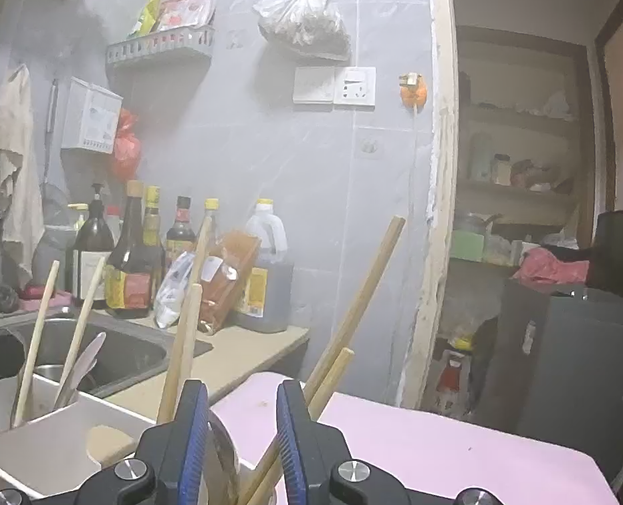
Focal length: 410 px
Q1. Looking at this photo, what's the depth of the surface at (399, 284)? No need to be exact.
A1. 78 centimetres

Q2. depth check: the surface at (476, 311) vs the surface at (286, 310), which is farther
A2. the surface at (476, 311)

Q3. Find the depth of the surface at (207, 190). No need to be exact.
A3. 89 centimetres

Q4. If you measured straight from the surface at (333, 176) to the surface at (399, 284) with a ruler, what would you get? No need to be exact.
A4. 24 centimetres

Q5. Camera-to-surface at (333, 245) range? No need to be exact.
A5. 81 centimetres

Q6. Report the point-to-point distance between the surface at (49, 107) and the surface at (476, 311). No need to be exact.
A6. 192 centimetres

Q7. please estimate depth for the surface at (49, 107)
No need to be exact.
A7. 70 centimetres

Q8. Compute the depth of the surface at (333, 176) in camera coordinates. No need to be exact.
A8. 81 centimetres

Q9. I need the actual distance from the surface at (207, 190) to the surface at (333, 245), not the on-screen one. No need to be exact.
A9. 31 centimetres

